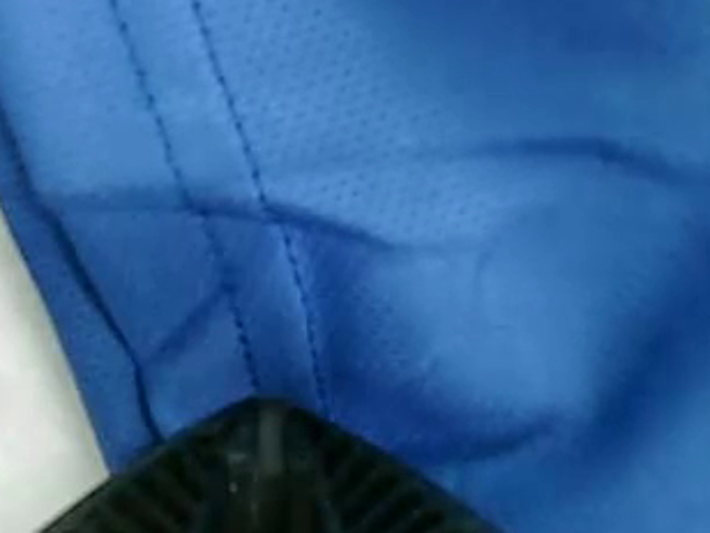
**At what distance from the camera does the spot at (420,234) appear? I need it in inches. Return JSON.**
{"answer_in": 4.5}

**Please estimate how far the spot at (549,411) lies from the spot at (612,460). I need it in inches. Return JSON.**
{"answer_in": 0.4}

**Guess how far the spot at (612,460) is from the lens. I need it in inches. Return JSON.**
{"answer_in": 4.7}

